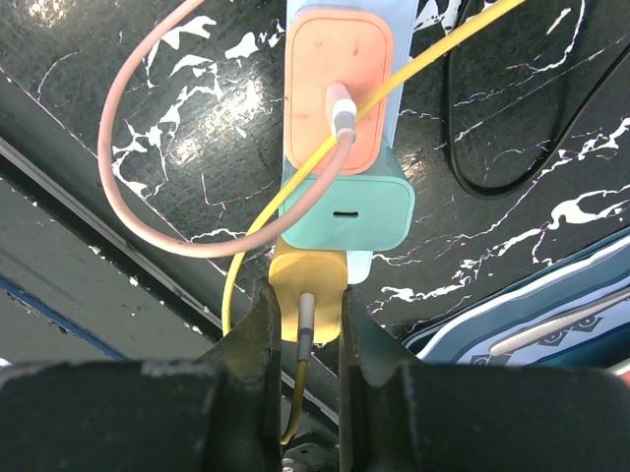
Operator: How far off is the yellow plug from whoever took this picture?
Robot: 13 cm
